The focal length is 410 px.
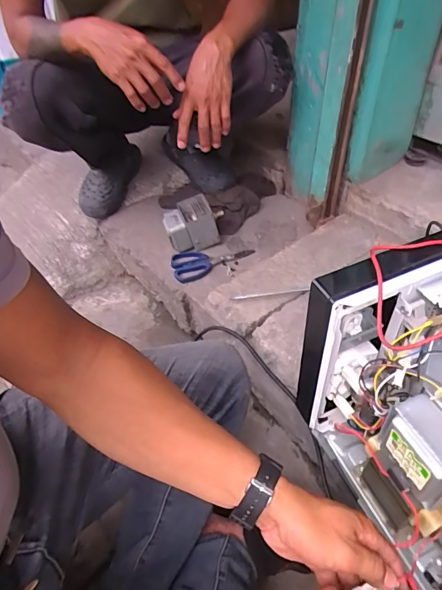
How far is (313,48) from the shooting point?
30.82 inches

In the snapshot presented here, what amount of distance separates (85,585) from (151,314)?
0.523 meters

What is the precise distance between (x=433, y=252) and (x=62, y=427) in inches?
18.26

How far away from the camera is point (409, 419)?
33.4 centimetres

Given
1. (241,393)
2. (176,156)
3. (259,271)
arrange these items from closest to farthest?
(241,393)
(259,271)
(176,156)

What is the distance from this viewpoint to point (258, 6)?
0.697m

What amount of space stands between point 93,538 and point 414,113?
0.997m

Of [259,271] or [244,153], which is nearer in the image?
[259,271]

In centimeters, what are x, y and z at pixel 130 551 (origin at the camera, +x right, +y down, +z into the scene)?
(-11.6, 33.0, 52.6)

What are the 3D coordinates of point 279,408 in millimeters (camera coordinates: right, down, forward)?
(104, 203, 731)

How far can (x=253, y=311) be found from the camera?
714 mm

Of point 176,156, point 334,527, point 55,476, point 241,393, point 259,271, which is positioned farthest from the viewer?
point 176,156

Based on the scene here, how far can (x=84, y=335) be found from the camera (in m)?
0.400

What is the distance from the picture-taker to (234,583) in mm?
506

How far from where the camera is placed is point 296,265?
31.11 inches

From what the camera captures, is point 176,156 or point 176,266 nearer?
point 176,266

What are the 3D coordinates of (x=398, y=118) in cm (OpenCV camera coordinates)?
(35.5, -35.4, 81.8)

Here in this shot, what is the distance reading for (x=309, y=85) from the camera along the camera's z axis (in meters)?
0.843

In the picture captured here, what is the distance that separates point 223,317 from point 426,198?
0.481m

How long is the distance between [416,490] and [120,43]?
653mm

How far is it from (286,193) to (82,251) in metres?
0.533

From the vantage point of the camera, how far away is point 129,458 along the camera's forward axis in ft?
1.303

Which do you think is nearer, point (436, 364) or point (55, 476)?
point (436, 364)
